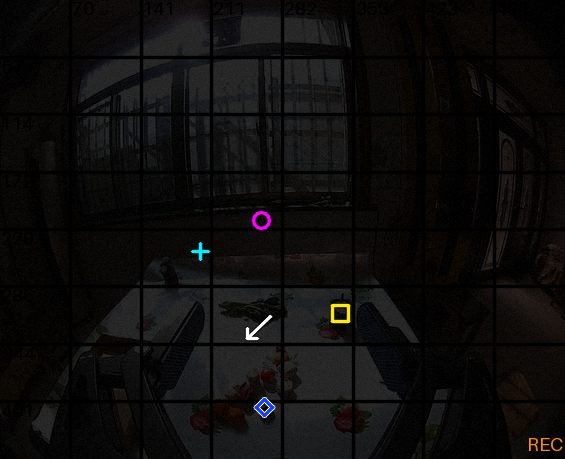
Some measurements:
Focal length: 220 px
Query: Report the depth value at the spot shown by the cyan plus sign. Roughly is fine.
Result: 1.48 metres
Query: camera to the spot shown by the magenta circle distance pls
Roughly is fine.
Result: 1.41 metres
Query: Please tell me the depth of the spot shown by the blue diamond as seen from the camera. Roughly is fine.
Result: 0.31 metres
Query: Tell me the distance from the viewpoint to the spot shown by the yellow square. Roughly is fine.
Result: 0.52 metres
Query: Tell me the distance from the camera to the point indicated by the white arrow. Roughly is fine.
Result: 0.51 metres
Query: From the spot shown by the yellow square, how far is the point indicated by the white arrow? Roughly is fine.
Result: 0.25 metres
